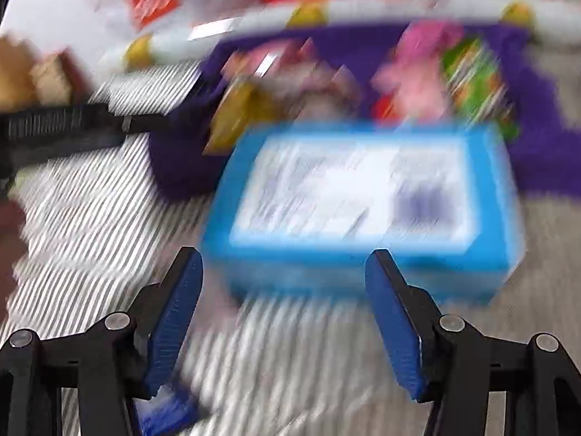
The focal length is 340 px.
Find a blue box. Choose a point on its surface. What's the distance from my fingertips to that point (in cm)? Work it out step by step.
Where the fingertips would meet: pixel (285, 261), depth ≈ 12.9 cm
Blue box: pixel (305, 201), depth ≈ 17.1 cm
Ahead = object depth - fingertip depth = 17.1 - 12.9 = 4.2 cm
Right of the fingertips ≈ 1.0 cm
Down from the fingertips ≈ -1.9 cm
Straight-line distance = √(ahead² + right² + down²) = √(4.2² + 1.0² + (-1.9)²) = 4.7 cm
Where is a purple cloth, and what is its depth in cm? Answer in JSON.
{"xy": [556, 158], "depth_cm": 17.7}
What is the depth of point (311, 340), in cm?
17.4
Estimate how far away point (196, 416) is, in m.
0.153
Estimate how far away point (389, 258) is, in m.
0.109
